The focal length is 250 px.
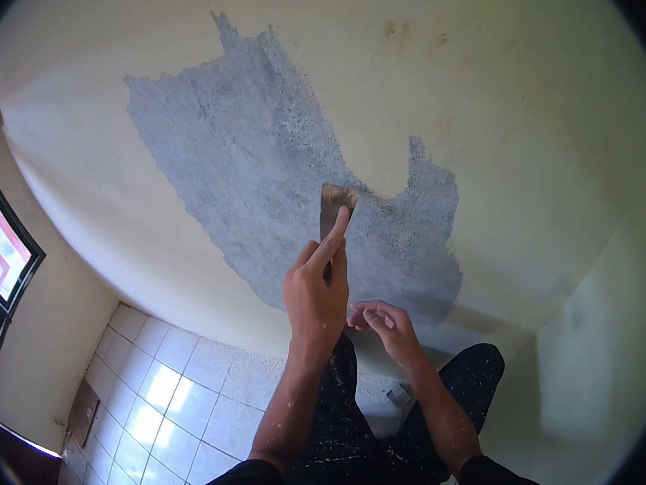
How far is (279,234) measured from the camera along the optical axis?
441mm

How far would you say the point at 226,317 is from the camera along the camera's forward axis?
0.960 m

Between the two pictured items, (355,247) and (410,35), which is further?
(355,247)

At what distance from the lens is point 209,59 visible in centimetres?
22.5

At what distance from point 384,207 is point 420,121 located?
136 mm

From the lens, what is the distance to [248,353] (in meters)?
1.239

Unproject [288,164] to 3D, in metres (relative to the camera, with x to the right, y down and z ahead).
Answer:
(-0.047, -0.107, 0.328)

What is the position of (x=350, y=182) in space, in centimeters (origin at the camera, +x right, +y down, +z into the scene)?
(3.7, -7.9, 32.3)

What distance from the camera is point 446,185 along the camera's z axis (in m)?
0.284

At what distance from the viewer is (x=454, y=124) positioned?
22.4 centimetres

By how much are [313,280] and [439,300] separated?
0.338m

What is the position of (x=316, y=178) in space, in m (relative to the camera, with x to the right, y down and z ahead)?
(-0.008, -0.087, 0.333)

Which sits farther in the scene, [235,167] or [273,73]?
[235,167]

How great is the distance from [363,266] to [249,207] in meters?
0.228

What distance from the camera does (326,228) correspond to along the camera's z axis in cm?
32.3

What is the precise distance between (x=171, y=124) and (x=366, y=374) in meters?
1.199

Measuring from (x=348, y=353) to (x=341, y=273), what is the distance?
38.6 centimetres

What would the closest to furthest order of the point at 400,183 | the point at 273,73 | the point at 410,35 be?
the point at 410,35
the point at 273,73
the point at 400,183

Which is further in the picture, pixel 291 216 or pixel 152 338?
pixel 152 338

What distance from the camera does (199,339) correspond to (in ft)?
4.411

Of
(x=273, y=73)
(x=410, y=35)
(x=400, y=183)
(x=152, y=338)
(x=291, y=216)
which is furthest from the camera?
(x=152, y=338)

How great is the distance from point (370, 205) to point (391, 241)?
7.7 cm

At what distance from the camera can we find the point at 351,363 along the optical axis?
596 millimetres
